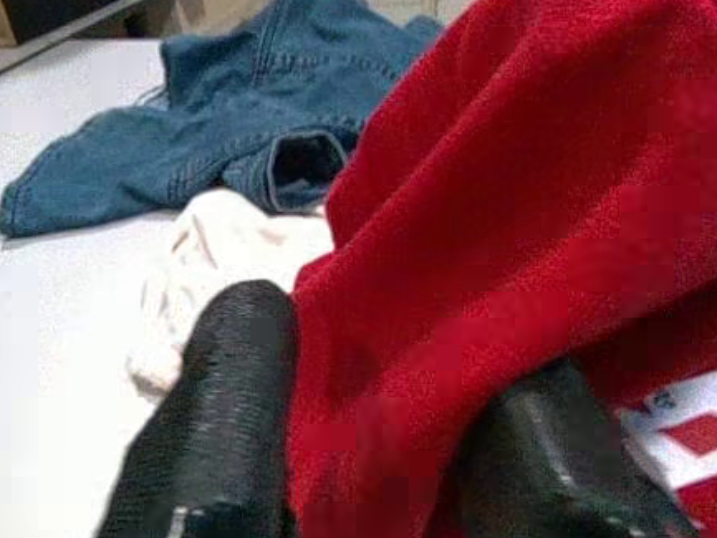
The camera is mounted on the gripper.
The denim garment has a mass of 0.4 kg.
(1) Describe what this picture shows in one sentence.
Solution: A gripper with two black fingers holds a red cloth over a white surface, where a blue denim garment and a crumpled off-white cloth are lying.
(2) I need to know: is the spot at x=646, y=214 nearer the camera than the spot at x=156, y=388 is? Write 1 for yes and 0 for no.
Solution: 1
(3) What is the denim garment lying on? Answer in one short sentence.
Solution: The denim garment is lying on a white surface.
(4) Could you estimate how far the spot at x=27, y=282 is from the camera? No need to be exact. Use a full sentence.
Solution: The spot at x=27, y=282 lies at roughly 38 cm from the camera.
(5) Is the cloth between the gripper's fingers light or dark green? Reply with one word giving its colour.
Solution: Red
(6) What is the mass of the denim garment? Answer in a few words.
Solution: 0.4 kg
(7) I want to know how far the white cloth at x=212, y=255 is from the spot at x=510, y=19. No need to be exact. Use a full sentence.
Solution: Measured point to point, the white cloth at x=212, y=255 and the spot at x=510, y=19 are 27 cm apart.
(8) Which is closer: the white cloth at x=212, y=255, the spot at x=510, y=19? Use a full sentence.
Solution: Looking at the white cloth at x=212, y=255 and the spot at x=510, y=19, the camera sits closer to the spot at x=510, y=19.
